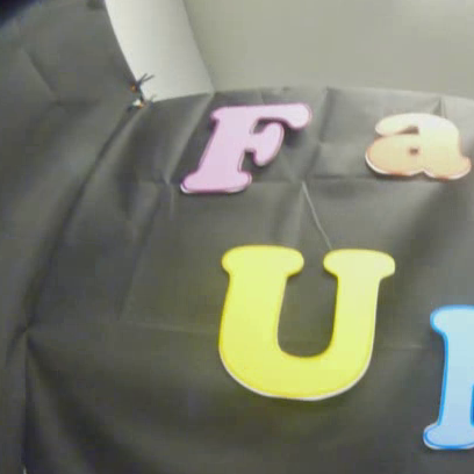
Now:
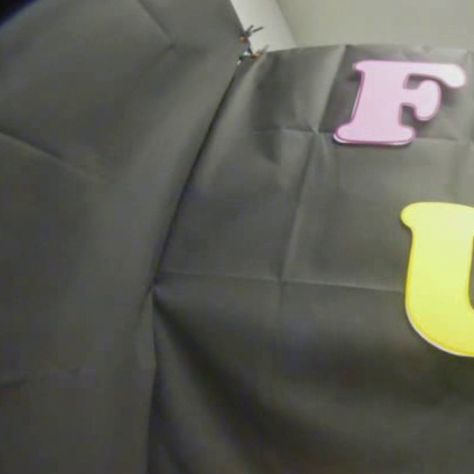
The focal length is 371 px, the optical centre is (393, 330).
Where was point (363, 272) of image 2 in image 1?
[192, 316]
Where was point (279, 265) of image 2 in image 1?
[120, 311]
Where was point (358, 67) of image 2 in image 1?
[215, 115]
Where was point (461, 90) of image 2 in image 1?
[305, 129]
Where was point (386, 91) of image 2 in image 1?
[234, 137]
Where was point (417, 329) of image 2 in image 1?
[230, 371]
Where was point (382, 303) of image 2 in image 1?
[199, 346]
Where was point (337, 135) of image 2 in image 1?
[183, 185]
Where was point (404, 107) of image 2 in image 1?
[246, 152]
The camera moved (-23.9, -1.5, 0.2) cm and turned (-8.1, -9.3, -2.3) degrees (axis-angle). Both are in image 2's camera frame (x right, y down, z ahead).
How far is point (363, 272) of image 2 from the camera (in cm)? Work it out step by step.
Same point in image 1: (192, 316)
Lens distortion: too large to triangulate
Depth ≈ 69.2 cm
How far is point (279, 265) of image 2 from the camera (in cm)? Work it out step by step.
Same point in image 1: (120, 311)
Lens distortion: too large to triangulate
Depth ≈ 69.7 cm
